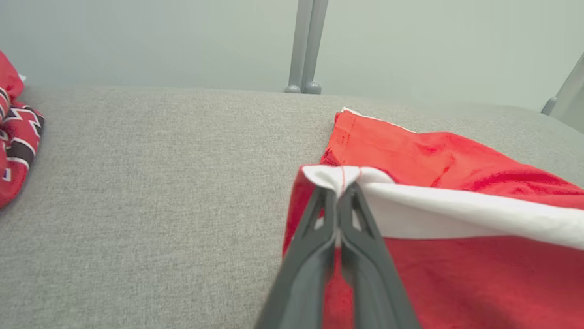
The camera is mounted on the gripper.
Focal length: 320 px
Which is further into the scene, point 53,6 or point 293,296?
Point 53,6
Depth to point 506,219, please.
~11.4 cm
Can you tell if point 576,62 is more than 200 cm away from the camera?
Nope
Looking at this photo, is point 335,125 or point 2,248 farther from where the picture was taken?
Point 335,125
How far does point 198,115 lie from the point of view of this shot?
~33.2 cm
